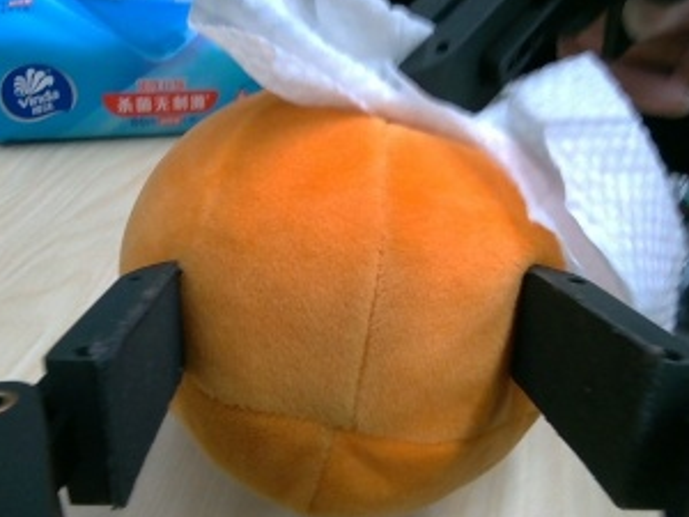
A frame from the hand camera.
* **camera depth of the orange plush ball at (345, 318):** 8 cm
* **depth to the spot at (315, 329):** 8 cm
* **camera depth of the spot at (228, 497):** 15 cm
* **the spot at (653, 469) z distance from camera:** 7 cm
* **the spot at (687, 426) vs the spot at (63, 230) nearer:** the spot at (687, 426)
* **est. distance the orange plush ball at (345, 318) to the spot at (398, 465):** 3 cm
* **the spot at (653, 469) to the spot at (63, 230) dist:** 23 cm
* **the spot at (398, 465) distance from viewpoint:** 9 cm
